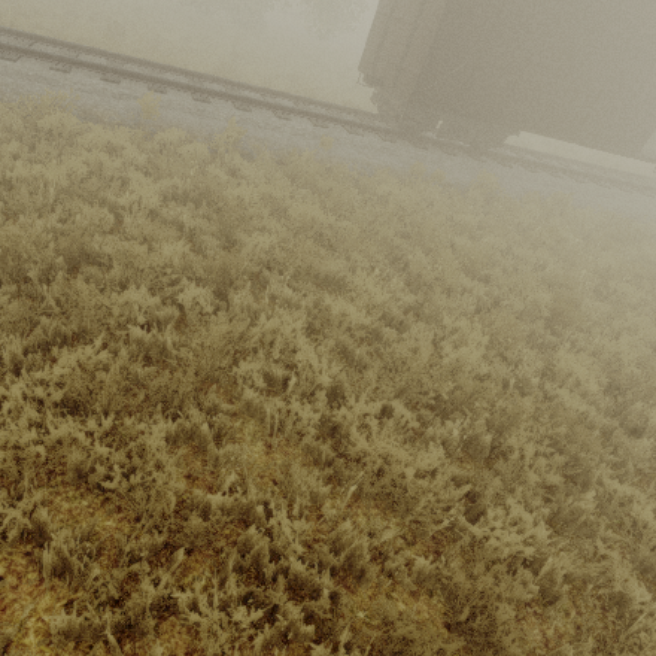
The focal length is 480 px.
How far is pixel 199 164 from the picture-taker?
8180 mm

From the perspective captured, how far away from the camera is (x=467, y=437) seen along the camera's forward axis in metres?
5.16

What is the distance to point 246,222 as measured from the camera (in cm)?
682

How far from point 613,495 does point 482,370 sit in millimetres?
1667

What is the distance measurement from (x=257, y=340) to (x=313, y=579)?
2327mm

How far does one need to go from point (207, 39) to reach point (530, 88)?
1353 cm

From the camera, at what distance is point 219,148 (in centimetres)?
938

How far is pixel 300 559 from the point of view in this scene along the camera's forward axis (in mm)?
3473

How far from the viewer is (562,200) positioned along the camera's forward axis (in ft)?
43.9

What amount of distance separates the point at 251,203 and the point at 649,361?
6512 mm

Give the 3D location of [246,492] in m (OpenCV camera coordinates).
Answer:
(-0.66, 1.29, 3.80)

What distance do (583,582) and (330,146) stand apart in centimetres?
940

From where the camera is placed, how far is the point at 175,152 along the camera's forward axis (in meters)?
8.63

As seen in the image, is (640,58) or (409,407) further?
(640,58)

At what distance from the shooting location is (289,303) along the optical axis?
6.12 meters

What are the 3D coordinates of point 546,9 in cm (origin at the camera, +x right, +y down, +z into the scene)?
(492, -727, 1101)

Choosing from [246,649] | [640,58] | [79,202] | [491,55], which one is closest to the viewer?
[246,649]

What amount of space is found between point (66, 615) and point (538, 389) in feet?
17.6

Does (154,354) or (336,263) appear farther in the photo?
(336,263)

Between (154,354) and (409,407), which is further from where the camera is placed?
(409,407)

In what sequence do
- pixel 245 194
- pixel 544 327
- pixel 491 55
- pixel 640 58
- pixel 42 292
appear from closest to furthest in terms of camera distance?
pixel 42 292 → pixel 245 194 → pixel 544 327 → pixel 491 55 → pixel 640 58

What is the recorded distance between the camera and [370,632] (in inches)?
118

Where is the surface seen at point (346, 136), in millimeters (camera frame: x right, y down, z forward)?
(432, -4829, 11822)
